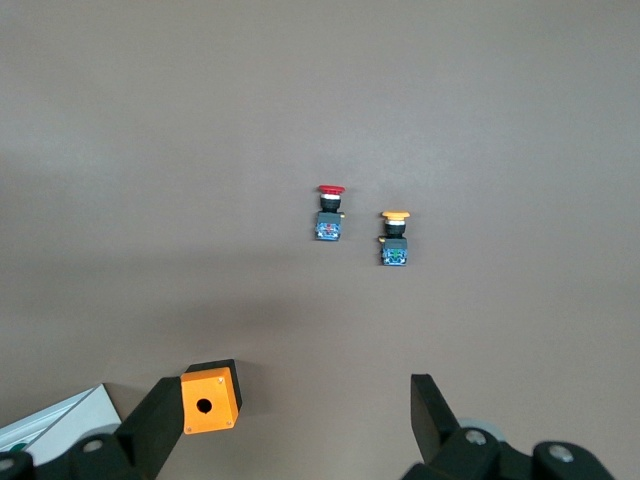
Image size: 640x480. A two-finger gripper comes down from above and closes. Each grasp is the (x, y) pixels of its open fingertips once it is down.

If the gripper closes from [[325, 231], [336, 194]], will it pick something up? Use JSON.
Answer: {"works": false, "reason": "too_narrow"}

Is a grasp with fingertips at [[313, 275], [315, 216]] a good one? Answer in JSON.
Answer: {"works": false, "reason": "finger_hits_object"}

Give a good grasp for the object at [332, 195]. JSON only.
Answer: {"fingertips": [[311, 211], [350, 214]]}

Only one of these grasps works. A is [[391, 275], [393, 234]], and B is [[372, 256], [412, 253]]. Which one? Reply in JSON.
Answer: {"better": "B", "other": "finger_hits_object"}

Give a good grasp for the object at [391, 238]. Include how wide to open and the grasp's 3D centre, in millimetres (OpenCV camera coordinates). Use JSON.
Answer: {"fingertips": [[372, 237], [410, 238]], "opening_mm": 57, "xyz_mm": [102, -6, 570]}

